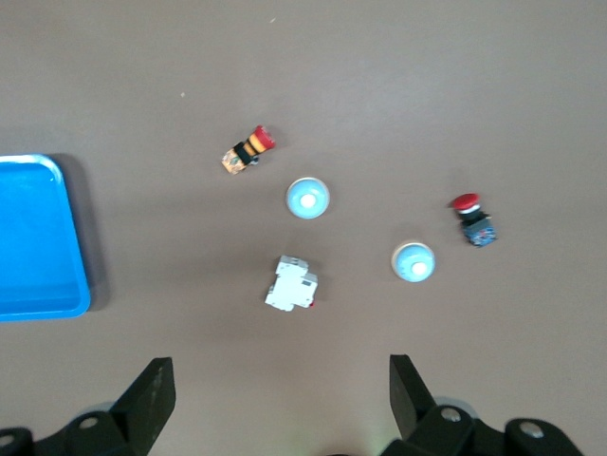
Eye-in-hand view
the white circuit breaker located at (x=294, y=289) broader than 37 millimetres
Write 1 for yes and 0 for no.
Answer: 1
